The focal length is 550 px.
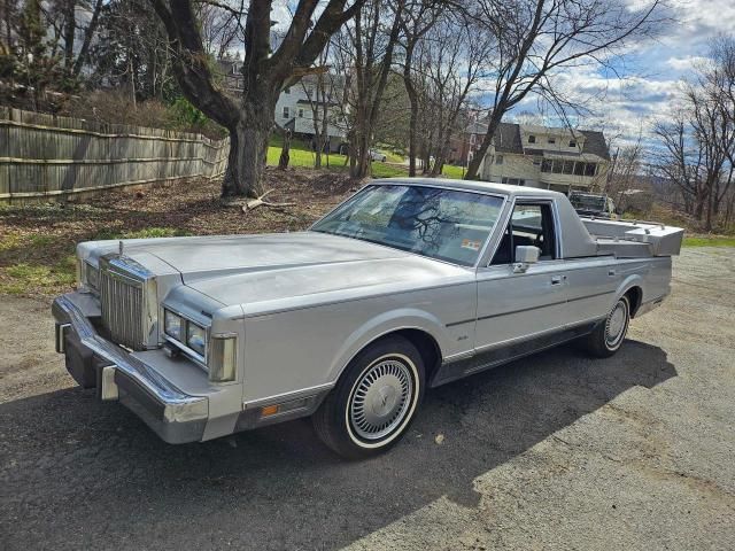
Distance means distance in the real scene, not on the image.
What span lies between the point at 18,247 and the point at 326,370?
662 centimetres

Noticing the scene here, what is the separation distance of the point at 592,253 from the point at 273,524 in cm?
377

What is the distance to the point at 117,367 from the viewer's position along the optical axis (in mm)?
2820

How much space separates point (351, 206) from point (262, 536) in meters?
3.01

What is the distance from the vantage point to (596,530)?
9.72 ft

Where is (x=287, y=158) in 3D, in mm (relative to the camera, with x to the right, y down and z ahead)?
(-4456, -6508, 30484)

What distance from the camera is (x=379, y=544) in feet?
8.77

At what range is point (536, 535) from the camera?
2.88 metres

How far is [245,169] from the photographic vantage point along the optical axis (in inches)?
513

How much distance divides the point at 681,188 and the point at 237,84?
40.0 metres

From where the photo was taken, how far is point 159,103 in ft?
72.1

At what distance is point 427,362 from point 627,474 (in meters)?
1.48

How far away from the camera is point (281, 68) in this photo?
39.9ft

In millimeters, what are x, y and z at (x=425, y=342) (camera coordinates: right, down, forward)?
(386, 448, 3639)

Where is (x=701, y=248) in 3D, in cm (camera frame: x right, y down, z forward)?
(1133, -92, 1855)

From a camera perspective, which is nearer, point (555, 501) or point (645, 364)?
point (555, 501)

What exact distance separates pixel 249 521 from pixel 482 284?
7.01 ft

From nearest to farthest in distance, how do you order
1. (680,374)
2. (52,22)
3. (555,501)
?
(555,501) → (680,374) → (52,22)

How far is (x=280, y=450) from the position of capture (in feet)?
11.2

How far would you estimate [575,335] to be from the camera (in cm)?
514

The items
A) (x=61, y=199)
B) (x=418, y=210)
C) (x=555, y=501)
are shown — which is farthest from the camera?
(x=61, y=199)

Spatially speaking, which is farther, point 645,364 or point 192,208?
point 192,208

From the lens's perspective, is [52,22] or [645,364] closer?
[645,364]
